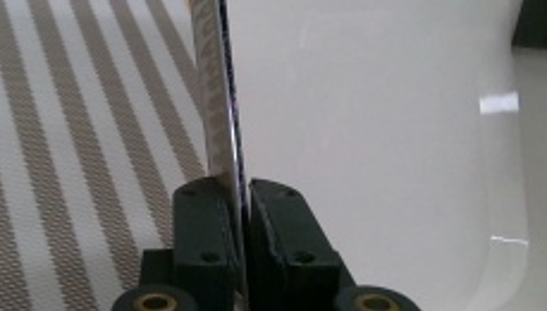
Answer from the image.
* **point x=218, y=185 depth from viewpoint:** 10 centimeters.
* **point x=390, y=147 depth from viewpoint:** 17 centimeters.
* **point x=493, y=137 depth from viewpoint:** 20 centimeters.
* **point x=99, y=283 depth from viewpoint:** 18 centimeters.
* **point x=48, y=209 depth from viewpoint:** 19 centimeters.
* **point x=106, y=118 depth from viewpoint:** 23 centimeters.
